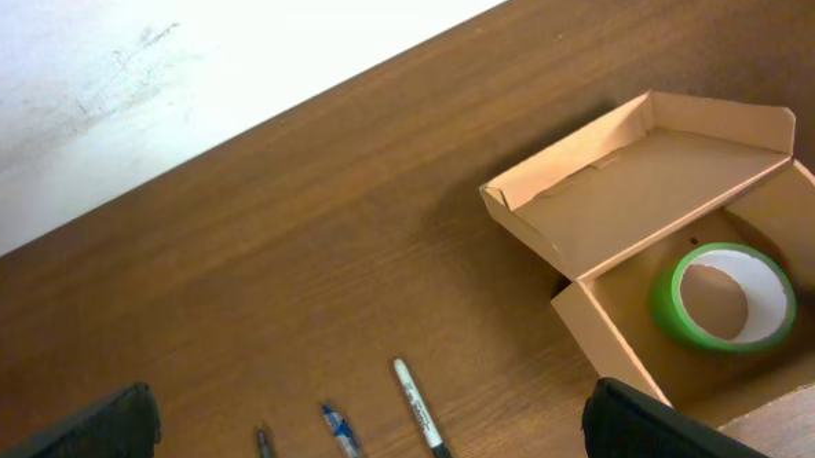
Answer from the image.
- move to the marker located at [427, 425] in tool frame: 4.9 cm right; 26.7 cm down; 23.4 cm forward
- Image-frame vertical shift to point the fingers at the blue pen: Down
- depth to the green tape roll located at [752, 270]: 38.1 cm
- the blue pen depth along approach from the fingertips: 24.7 cm
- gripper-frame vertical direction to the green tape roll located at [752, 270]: Down
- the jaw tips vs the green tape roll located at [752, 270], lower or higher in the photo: Lower
